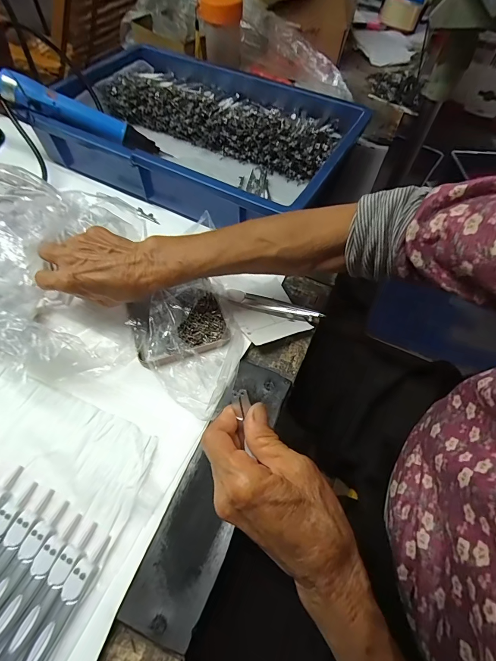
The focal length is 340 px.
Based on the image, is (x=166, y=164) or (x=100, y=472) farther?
(x=166, y=164)

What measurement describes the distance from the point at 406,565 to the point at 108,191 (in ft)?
1.87

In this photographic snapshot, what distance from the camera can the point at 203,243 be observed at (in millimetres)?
305

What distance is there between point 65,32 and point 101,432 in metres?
1.56

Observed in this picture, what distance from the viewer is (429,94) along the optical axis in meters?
0.68

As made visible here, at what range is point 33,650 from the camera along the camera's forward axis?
0.719ft

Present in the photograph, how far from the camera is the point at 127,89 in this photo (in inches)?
21.64

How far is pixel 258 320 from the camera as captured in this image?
0.37m

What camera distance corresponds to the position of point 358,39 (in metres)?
0.84

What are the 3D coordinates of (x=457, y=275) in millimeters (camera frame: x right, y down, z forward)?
(154, -40, 246)

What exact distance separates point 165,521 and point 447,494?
21.4cm

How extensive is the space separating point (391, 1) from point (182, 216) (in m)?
1.04

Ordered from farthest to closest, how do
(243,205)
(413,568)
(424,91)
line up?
(424,91)
(243,205)
(413,568)

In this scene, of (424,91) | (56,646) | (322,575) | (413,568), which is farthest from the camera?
(424,91)

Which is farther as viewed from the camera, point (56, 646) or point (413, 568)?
point (413, 568)

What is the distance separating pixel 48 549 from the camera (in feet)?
0.80

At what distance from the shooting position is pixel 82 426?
29.6 centimetres

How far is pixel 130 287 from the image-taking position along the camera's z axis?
0.31 m

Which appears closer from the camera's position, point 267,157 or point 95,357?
point 95,357

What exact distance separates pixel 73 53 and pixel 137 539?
170.6cm

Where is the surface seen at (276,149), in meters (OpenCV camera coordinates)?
(0.041, -0.266, 0.491)

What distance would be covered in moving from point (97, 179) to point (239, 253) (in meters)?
0.34

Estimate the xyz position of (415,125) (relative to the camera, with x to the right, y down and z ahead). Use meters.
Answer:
(0.380, -0.467, 0.764)
